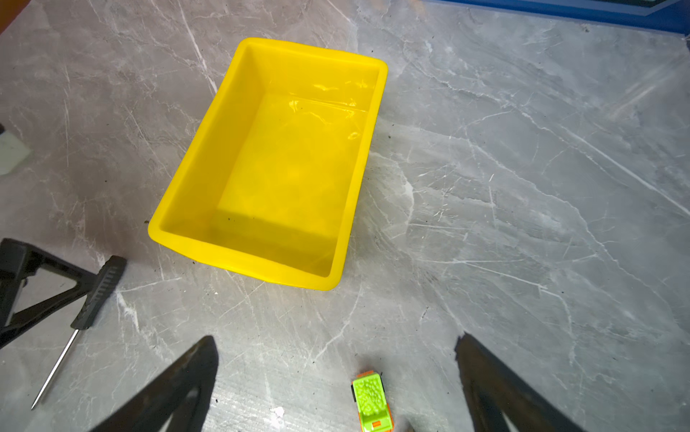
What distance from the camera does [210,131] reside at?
0.255 metres

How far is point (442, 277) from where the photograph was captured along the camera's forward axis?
270 mm

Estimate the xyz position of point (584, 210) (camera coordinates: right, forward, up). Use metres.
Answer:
(0.296, 0.290, 0.003)

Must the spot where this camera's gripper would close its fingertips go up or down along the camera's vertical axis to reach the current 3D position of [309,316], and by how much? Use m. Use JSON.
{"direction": "down", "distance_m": 0.054}

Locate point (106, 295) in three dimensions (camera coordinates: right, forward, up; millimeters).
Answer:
(-259, 269, -86)

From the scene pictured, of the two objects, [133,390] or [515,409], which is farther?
[133,390]

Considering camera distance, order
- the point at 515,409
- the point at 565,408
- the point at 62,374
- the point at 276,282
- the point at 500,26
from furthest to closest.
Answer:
the point at 500,26 > the point at 62,374 > the point at 565,408 > the point at 276,282 > the point at 515,409

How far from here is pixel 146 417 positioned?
0.062m

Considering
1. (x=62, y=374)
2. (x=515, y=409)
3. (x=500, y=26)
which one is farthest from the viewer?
(x=500, y=26)

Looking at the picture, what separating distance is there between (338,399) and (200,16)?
575mm

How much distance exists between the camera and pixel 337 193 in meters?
0.301

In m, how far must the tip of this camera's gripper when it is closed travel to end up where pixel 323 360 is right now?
0.178

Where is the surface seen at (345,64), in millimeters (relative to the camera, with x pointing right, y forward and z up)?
(8, 280, 160)

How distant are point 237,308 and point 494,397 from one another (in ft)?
0.831

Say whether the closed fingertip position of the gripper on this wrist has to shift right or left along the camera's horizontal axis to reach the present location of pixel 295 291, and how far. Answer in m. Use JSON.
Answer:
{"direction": "left", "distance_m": 0.049}

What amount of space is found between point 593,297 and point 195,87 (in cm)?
56.8

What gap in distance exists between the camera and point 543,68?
0.362 meters

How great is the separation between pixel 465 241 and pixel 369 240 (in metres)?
0.112

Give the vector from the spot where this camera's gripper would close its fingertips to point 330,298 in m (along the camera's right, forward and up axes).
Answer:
(-0.009, 0.172, -0.037)

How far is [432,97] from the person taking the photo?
351 millimetres

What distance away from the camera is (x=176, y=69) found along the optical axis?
382mm

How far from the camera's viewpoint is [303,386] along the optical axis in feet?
0.792

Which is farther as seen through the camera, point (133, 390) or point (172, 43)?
point (172, 43)

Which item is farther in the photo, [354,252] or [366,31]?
[366,31]

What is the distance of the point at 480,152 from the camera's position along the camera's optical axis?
32.0 centimetres

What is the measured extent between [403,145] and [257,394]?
0.316 meters

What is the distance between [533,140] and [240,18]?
49.2 cm
